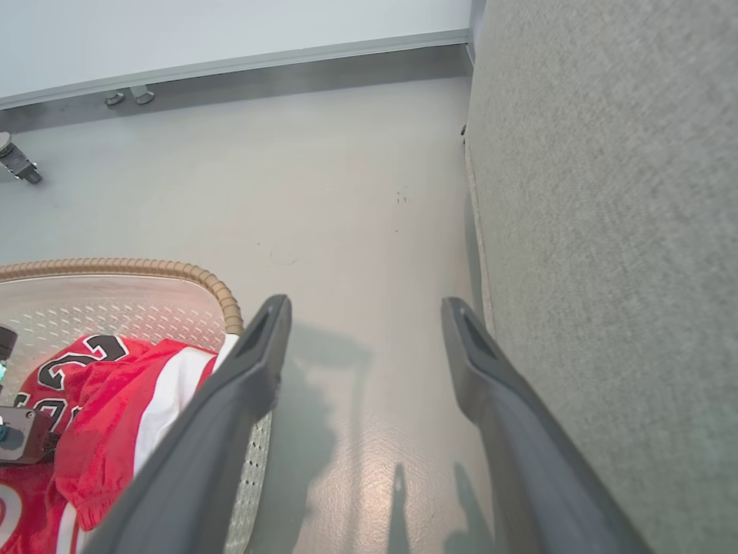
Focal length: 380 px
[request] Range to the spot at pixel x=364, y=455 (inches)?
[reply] Roughly 12.9 in.
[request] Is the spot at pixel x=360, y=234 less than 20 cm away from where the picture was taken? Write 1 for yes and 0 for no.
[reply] 0
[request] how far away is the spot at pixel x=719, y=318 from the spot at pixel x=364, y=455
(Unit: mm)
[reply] Roughly 298 mm.
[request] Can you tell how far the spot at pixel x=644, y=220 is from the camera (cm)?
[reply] Roughly 10.3 cm.
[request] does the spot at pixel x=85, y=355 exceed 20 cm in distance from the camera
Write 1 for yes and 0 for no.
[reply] 1
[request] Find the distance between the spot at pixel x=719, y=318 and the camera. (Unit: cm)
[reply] Roughly 8.2 cm.
